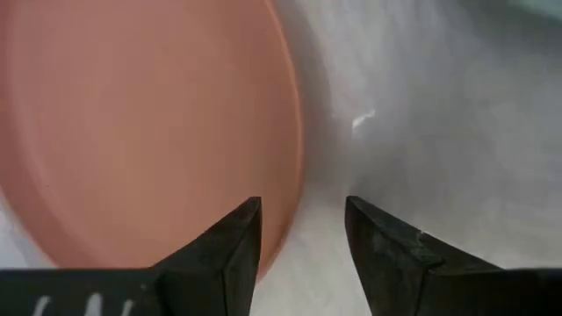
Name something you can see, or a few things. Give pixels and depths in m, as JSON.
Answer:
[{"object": "terracotta plate", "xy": [140, 123], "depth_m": 0.140}]

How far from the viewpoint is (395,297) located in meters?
0.072

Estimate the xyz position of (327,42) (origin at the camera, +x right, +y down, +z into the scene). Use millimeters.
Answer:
(16, -42, 101)

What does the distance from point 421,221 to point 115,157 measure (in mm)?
151

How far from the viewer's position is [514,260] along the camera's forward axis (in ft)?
0.320

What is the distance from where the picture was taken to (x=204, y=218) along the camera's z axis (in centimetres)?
13.9

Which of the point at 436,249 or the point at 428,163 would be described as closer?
the point at 436,249

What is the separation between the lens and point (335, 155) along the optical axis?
0.111 m

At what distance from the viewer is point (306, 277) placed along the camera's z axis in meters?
0.131

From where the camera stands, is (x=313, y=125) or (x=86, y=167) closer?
(x=313, y=125)

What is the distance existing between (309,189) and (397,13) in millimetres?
70

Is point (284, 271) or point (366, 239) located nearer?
point (366, 239)

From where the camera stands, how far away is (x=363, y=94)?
10.2 centimetres

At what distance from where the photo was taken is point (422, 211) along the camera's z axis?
104 millimetres

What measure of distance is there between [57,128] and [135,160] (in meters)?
0.059

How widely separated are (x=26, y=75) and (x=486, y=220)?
0.236 meters

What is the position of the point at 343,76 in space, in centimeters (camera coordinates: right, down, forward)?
(2.2, -3.0, 10.2)

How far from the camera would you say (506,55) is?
0.276 feet
